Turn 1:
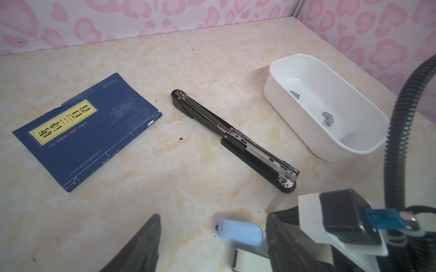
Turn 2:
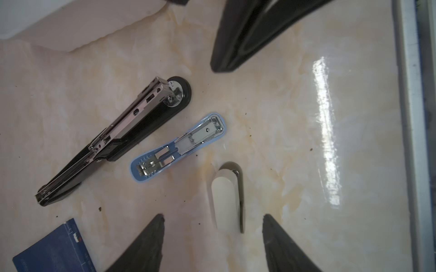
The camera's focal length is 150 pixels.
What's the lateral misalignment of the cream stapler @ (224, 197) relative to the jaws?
My estimate is 1.2 cm to the right.
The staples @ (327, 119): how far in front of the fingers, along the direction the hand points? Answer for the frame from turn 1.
It's 27.4 cm.
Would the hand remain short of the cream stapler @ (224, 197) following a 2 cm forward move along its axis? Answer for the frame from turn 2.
yep
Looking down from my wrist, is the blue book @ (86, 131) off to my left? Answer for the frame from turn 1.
yep
